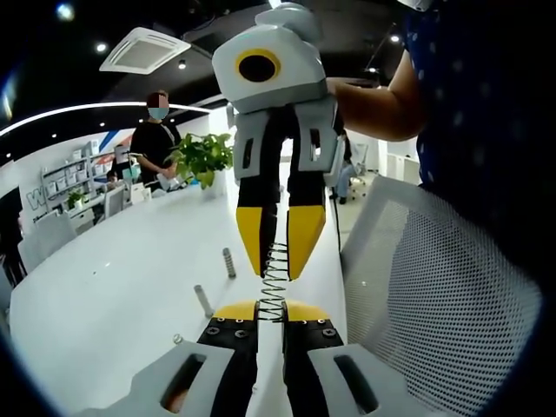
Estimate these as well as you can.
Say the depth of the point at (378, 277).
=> 8.6 in
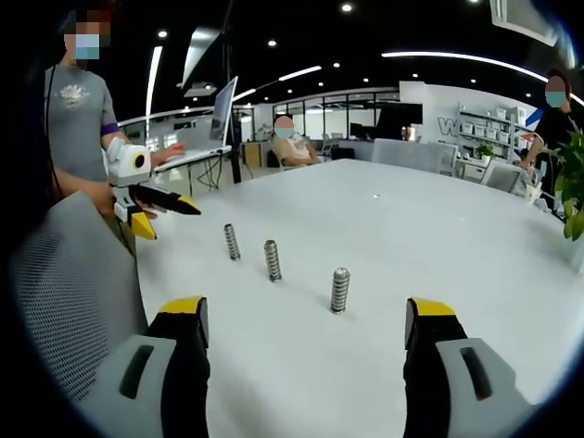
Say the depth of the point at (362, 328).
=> 6.5 in
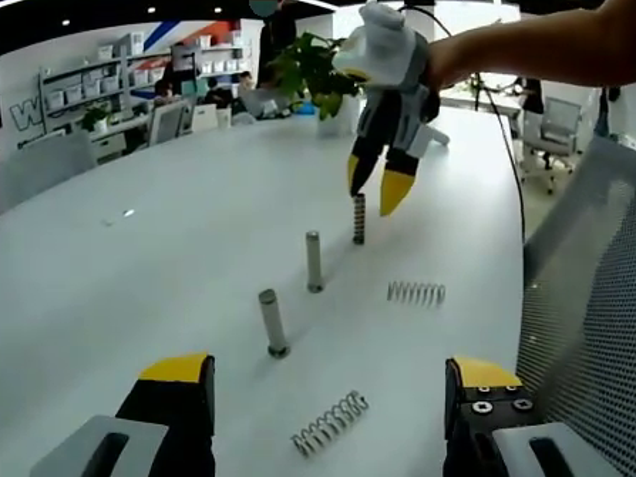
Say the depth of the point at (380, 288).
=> 11.0 in
